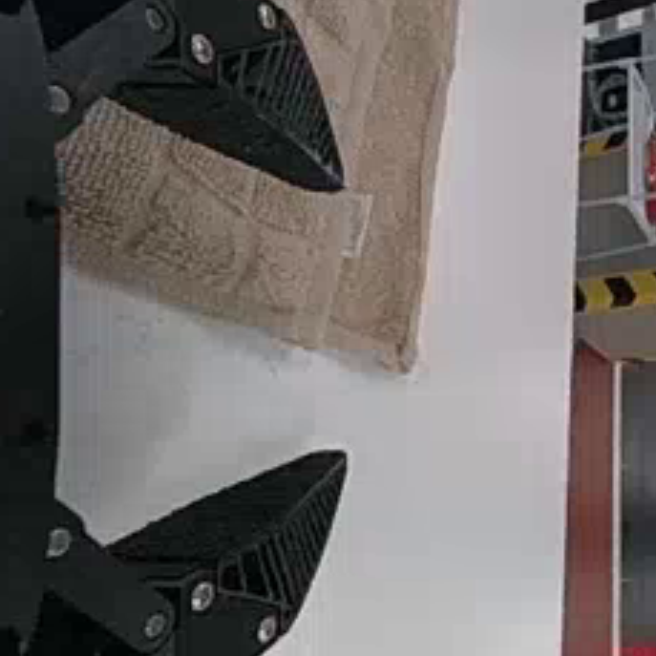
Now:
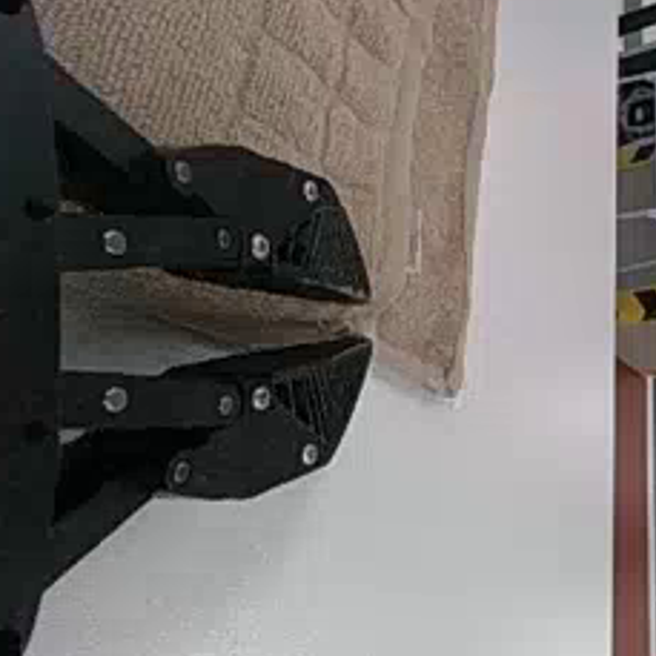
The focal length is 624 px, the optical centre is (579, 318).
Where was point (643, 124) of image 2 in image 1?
[615, 111]
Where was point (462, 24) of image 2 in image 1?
[422, 9]
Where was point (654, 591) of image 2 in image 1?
[617, 575]
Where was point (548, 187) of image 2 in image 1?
[507, 173]
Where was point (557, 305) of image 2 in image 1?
[513, 289]
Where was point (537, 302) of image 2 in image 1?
[493, 285]
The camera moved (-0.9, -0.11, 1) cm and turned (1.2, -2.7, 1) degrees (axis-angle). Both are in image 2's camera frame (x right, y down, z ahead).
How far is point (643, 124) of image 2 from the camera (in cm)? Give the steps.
Match in image 1: (615, 111)
Lens distortion: small
Without the rotation = (615, 111) rotated by (-1.2, 2.7, -1) degrees = (641, 124)
Shift in x = 641 - 643 = -2 px, too small to triangulate
Depth by eye: about 254.5 cm
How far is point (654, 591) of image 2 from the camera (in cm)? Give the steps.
Match in image 1: (617, 575)
Lens distortion: small
Without the rotation = (617, 575) rotated by (-1.2, 2.7, -1) degrees = (652, 591)
Shift in x = 652 - 654 = -2 px, too small to triangulate
Depth by eye: about 291.5 cm
